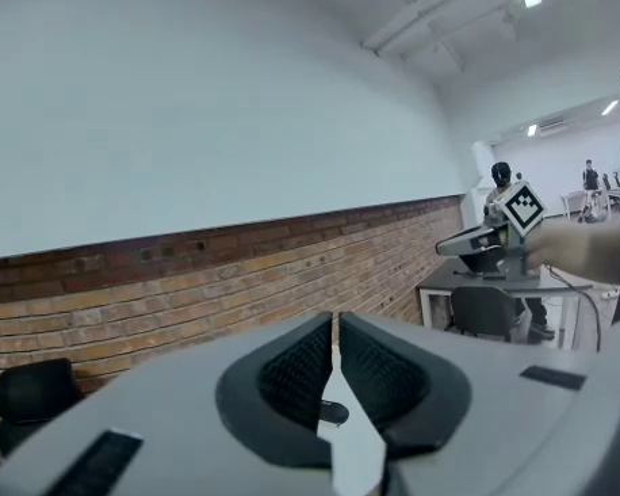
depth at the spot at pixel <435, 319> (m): 1.762
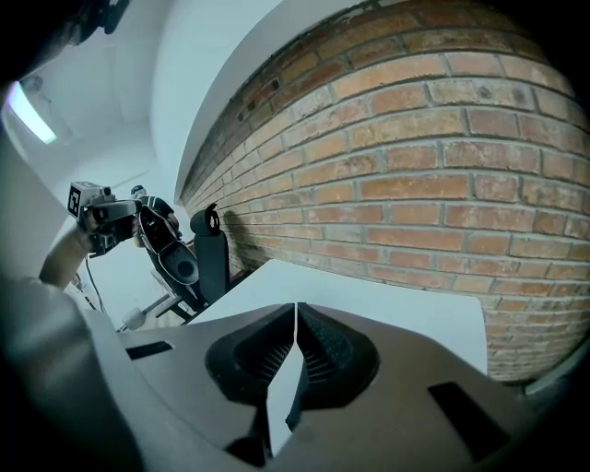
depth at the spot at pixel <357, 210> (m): 0.332
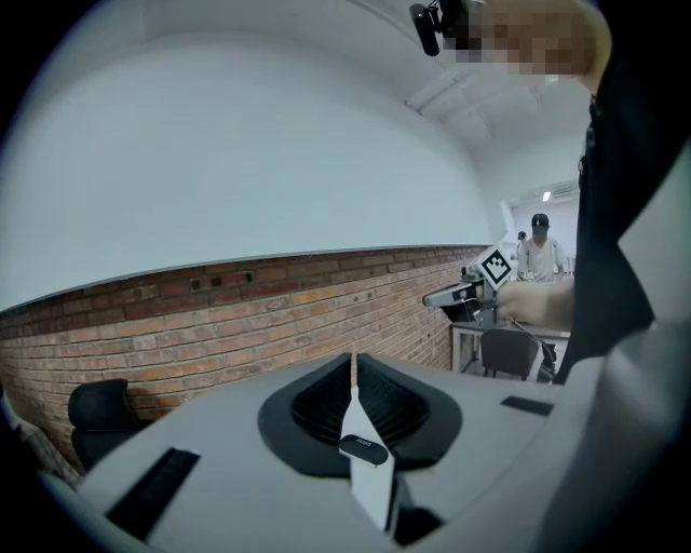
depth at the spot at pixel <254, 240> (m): 0.447
